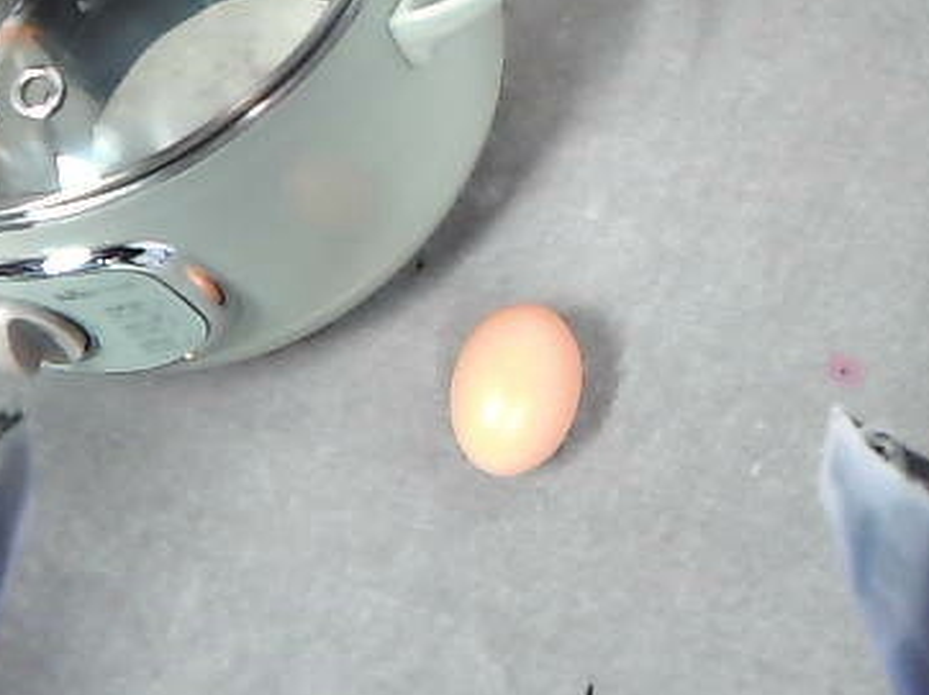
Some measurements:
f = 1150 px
<question>On a centred gripper, which side is a bumper pad against the lid least needed, right or left?</question>
<answer>right</answer>
<question>Would an arrow drawn from the gripper pointing toward the lid aim to the left or right?</question>
<answer>left</answer>
<question>A scan reads the image's pixels row by row starting from the bottom. Which does it reach first, the lid or the egg at (517, 383)?</question>
<answer>the egg</answer>
